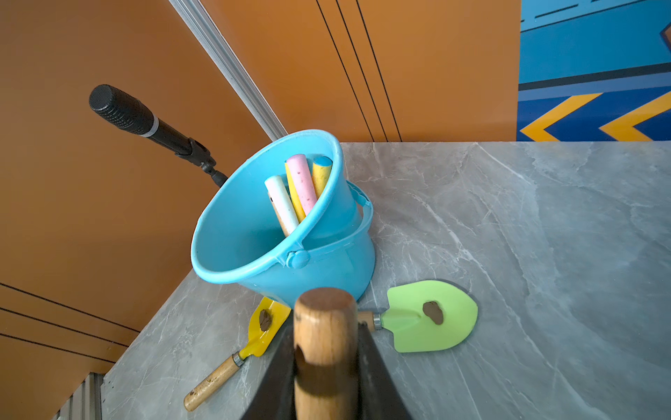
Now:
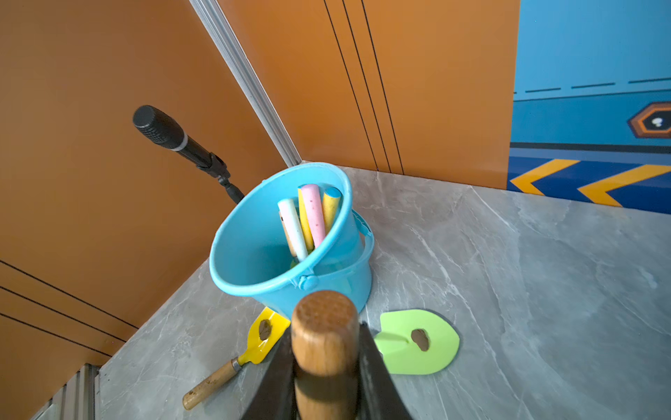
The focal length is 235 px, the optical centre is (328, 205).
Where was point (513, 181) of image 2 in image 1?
[523, 130]
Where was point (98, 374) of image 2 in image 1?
[103, 382]
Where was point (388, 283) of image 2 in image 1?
[393, 256]
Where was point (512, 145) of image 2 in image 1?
[521, 87]
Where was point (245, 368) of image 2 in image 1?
[248, 361]
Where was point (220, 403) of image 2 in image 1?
[224, 400]
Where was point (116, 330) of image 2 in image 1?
[118, 336]
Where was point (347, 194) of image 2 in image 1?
[337, 158]
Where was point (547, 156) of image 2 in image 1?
[562, 94]
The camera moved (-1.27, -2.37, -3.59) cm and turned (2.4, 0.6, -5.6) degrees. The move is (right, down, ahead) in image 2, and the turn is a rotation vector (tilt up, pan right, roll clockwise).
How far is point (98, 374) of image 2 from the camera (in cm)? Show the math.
In image 1: (103, 382)
Lens distortion: small, but non-square pixels can throw off triangulation
Depth ≈ 53.9 cm
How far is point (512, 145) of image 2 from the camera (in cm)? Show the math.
In image 1: (521, 87)
Lens distortion: small, but non-square pixels can throw off triangulation
Depth ≈ 37.2 cm
